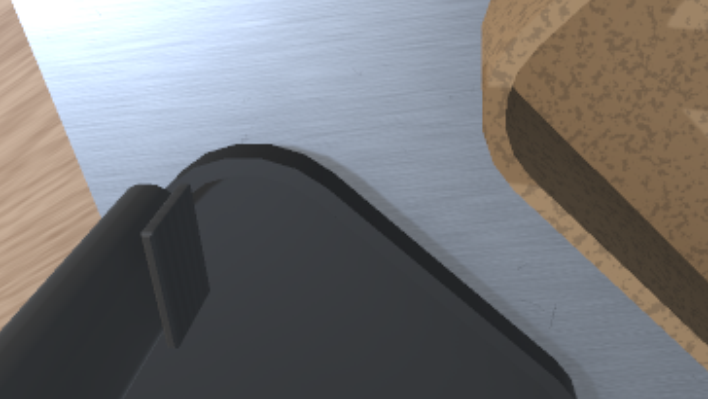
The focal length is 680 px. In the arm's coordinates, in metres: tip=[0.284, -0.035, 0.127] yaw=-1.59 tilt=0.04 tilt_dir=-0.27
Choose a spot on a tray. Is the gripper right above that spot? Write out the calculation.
Tray: pixel (331, 386)
Going straight down, the gripper lands at: (471, 50)
Offset right in the image ≈ -0.055 m
Offset up in the image ≈ -0.149 m
Image right, in the arm's axes = (cos(yaw), sin(yaw)) = (cos(-1.59), sin(-1.59)) = (-0.019, -1.000)
Image up, in the arm's axes = (-sin(yaw), cos(yaw)) = (1.000, -0.019)
Move = offset right × image right + offset up × image up = -0.055 × (-0.019, -1.000) + (-0.149) × (1.000, -0.019) = (-0.148, 0.058) m
Goal = tip + move = (0.284, -0.035) + (-0.148, 0.058) = (0.136, 0.023) m
Length of the move = √((-0.148)² + 0.058²) = 0.159 m
Lined up (within 0.02 m)? 0.159 ≥ 0.02, so no
